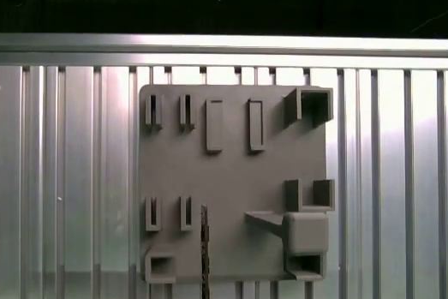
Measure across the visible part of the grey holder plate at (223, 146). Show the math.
Physical span ≈ 21.6 cm
Opposite edges: (235, 86), (235, 280)
Span in pixels = 280 - 86 = 194 px
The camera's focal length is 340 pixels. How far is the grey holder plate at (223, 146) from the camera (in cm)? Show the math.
Distance = focal length * physical span / span in pixels = 340 * 21.6 / 194 = 37.9 cm
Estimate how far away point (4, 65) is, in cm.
37.5
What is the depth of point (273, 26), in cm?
120.1
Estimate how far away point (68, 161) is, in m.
0.375
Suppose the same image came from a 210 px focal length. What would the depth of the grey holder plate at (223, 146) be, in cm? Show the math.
Distance = focal length * physical span / span in pixels = 210 * 21.6 / 194 = 23.4 cm
